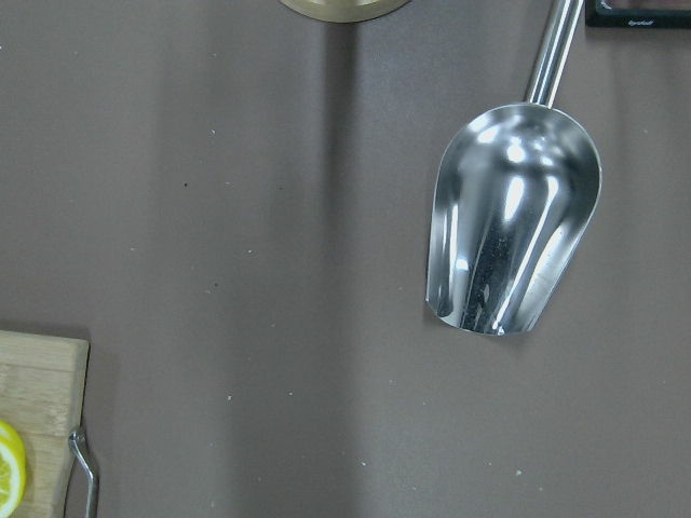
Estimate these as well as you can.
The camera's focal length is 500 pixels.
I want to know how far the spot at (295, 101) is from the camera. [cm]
approx. 36.4 cm

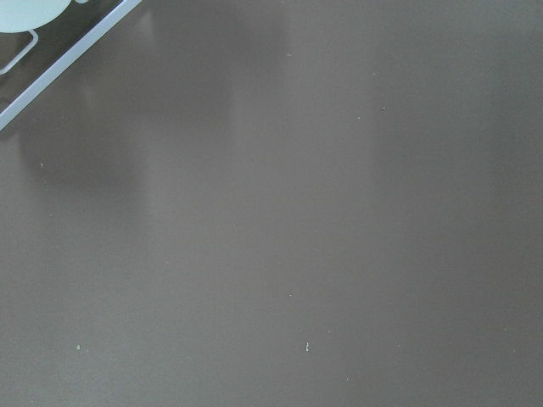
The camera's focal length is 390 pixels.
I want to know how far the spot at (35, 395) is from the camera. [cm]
approx. 31.8 cm

